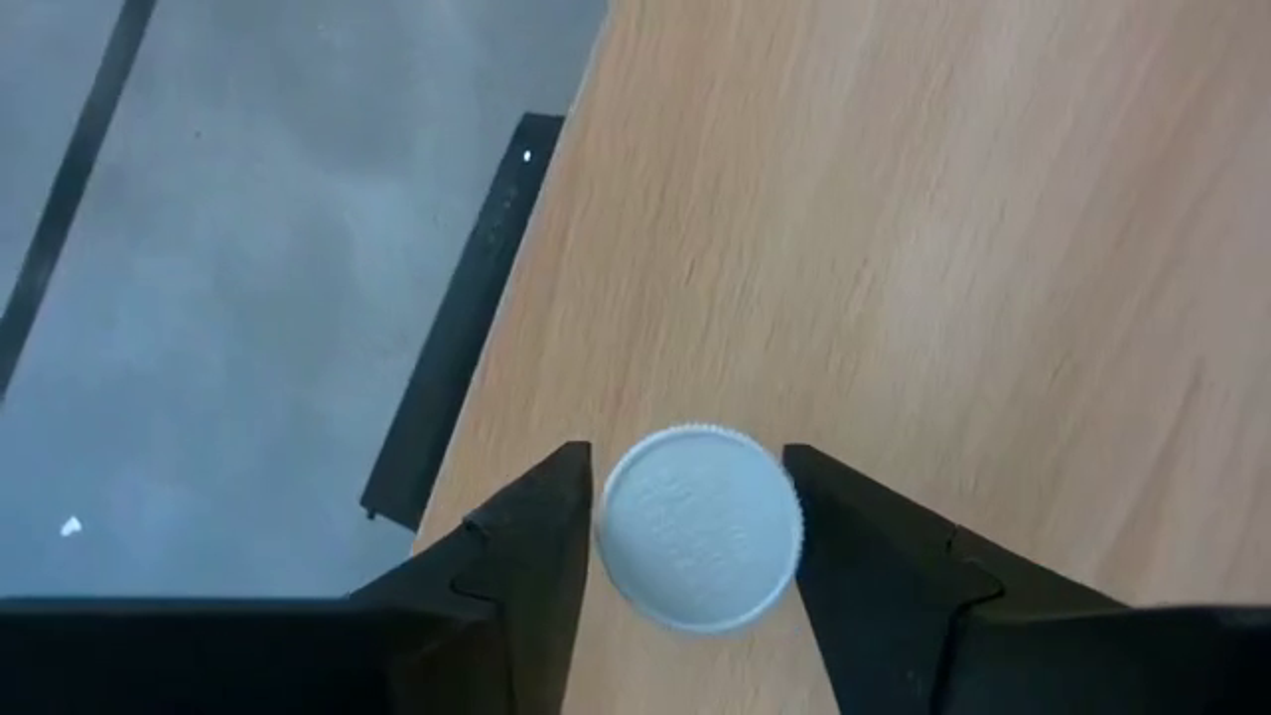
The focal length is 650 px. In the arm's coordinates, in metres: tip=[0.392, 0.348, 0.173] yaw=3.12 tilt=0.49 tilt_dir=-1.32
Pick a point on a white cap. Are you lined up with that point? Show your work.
White cap: pixel (700, 525)
Spot straight below the gripper: (699, 474)
Gap right in the image: about 0.002 m
Gap up in the image: about -0.004 m
Image right, in the arm's axes = (cos(yaw), sin(yaw)) = (cos(3.12), sin(3.12)) = (-1.000, 0.022)
Image up, in the arm's axes = (-sin(yaw), cos(yaw)) = (-0.022, -1.000)
Move = gap right * image right + gap up * image up = 0.002 * (-1.000, 0.022) + (-0.004) * (-0.022, -1.000) = (-0.002, 0.004) m
Target = tip + move = (0.392, 0.348) + (-0.002, 0.004) = (0.390, 0.352) m
Distance to move = sqrt((-0.002)^2 + 0.004^2) = 0.004 m
Lined up (within 0.02 m)? 0.004 < 0.02, so yes
